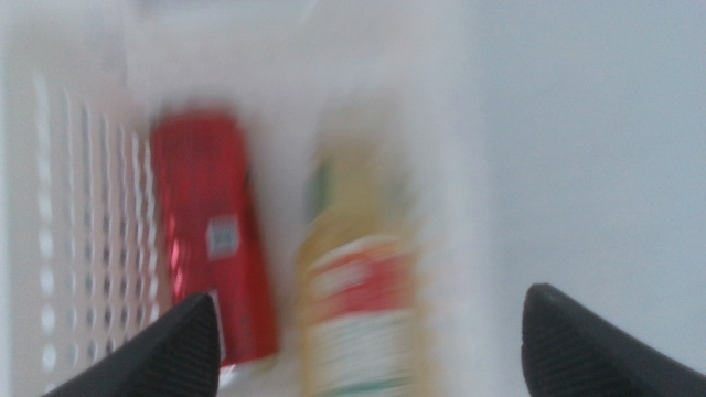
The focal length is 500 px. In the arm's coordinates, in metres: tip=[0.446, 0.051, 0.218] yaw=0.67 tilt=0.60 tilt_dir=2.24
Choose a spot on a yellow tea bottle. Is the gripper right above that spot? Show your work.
Yellow tea bottle: at (359, 298)
Going straight down, the gripper lands at: (368, 314)
Offset right in the image ≈ -0.004 m
Offset up in the image ≈ 0.008 m
Image right, in the arm's axes = (cos(yaw), sin(yaw)) = (cos(0.67), sin(0.67)) = (0.784, 0.621)
Image up, in the arm's axes = (-sin(yaw), cos(yaw)) = (-0.621, 0.784)
Move = offset right × image right + offset up × image up = -0.004 × (0.784, 0.621) + 0.008 × (-0.621, 0.784) = (-0.008, 0.004) m
New position = tip + move = (0.446, 0.051) + (-0.008, 0.004) = (0.438, 0.055) m
Distance to move = √((-0.008)² + 0.004²) = 0.009 m
Lined up (within 0.02 m)? 0.009 < 0.02, so yes
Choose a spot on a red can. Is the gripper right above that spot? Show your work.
Red can: at (215, 259)
Going straight down, the gripper lands at: (368, 314)
Offset right in the image ≈ -0.082 m
Offset up in the image ≈ 0.033 m
Image right, in the arm's axes = (cos(yaw), sin(yaw)) = (cos(0.67), sin(0.67)) = (0.784, 0.621)
Image up, in the arm's axes = (-sin(yaw), cos(yaw)) = (-0.621, 0.784)
Move = offset right × image right + offset up × image up = -0.082 × (0.784, 0.621) + 0.033 × (-0.621, 0.784) = (-0.085, -0.025) m
New position = tip + move = (0.446, 0.051) + (-0.085, -0.025) = (0.361, 0.026) m
Distance to move = √((-0.085)² + (-0.025)²) = 0.089 m
Lined up (within 0.02 m)? 0.089 ≥ 0.02, so no
